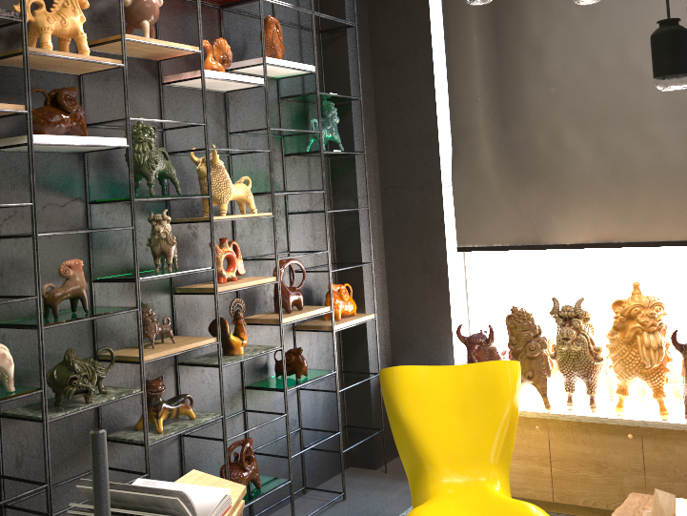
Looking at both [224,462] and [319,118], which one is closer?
[224,462]

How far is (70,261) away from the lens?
3.33 metres

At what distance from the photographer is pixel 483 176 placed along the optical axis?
510 centimetres

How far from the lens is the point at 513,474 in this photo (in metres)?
4.55

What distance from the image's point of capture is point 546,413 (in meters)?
4.38

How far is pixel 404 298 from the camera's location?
215 inches

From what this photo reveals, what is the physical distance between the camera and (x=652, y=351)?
13.2 ft

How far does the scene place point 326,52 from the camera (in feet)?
17.2

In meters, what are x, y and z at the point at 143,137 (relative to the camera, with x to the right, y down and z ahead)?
(-0.86, -0.52, 3.57)

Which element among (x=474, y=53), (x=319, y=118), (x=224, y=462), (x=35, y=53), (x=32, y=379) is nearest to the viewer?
(x=35, y=53)

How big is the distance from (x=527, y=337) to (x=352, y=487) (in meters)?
1.45

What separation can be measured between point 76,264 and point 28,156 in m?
0.52

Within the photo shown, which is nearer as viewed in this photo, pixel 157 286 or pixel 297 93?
pixel 157 286

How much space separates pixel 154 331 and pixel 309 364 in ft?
4.95

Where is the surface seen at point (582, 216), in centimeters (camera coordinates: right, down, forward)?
(135, -24, 482)

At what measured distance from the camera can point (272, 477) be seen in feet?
14.6

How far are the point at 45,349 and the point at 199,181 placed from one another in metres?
1.09

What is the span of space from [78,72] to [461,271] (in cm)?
286

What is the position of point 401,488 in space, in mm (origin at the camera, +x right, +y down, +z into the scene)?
(329, 1309, 4989)

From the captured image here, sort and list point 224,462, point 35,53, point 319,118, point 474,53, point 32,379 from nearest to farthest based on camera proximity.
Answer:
point 35,53
point 32,379
point 224,462
point 319,118
point 474,53

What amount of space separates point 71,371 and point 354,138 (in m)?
2.57

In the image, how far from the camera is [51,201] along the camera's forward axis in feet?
11.3

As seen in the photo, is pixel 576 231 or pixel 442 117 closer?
pixel 576 231
